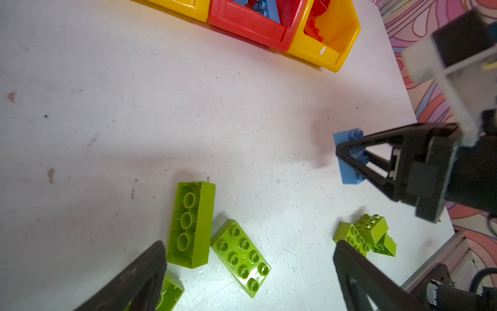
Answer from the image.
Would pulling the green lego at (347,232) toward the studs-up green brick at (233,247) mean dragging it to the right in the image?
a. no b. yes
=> a. no
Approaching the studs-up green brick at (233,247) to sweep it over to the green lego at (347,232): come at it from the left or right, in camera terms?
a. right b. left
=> b. left
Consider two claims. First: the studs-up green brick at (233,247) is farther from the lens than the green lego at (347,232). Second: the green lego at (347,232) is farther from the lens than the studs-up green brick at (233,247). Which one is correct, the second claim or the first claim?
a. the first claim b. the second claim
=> b. the second claim
